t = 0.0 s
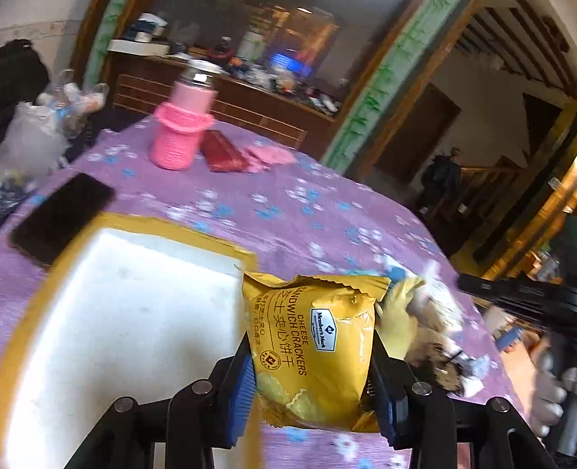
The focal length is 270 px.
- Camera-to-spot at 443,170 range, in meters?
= 2.81
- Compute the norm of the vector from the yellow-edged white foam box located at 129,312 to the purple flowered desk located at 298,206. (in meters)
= 0.37
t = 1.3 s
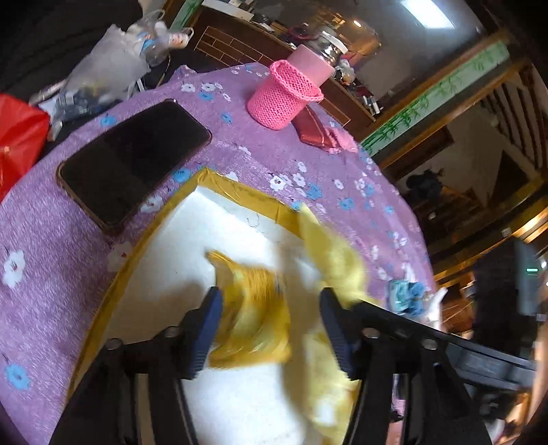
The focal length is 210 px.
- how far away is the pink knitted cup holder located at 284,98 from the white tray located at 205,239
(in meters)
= 0.24
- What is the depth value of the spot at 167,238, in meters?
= 0.14
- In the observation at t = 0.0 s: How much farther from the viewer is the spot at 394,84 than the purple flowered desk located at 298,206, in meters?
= 0.71
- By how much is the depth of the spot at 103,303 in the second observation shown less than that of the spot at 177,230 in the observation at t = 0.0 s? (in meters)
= 0.20
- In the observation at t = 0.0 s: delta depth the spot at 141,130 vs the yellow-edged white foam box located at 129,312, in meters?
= 0.27
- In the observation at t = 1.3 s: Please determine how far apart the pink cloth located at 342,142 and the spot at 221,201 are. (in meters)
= 0.37
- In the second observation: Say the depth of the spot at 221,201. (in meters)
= 0.17
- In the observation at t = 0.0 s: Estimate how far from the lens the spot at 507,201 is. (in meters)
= 1.77
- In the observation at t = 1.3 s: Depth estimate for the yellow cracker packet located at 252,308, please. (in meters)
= 0.13
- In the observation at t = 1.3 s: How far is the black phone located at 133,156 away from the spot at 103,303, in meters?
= 0.12
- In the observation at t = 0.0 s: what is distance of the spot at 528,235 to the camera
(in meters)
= 1.57
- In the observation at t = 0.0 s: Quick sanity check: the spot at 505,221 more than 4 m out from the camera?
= no
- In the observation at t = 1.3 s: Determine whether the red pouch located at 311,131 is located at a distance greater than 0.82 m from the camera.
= no
